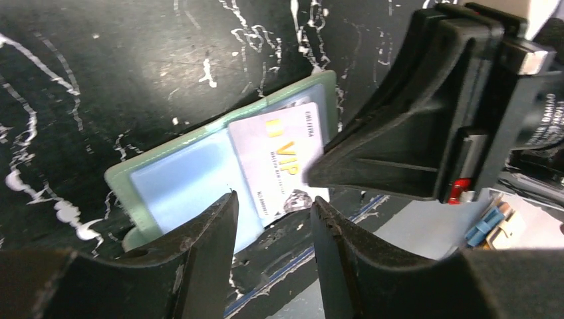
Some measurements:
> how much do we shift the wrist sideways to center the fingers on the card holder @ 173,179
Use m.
0.058 left
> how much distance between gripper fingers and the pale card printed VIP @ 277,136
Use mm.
60
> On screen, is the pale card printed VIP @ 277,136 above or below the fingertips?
above
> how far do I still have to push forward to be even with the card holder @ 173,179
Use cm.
1.7
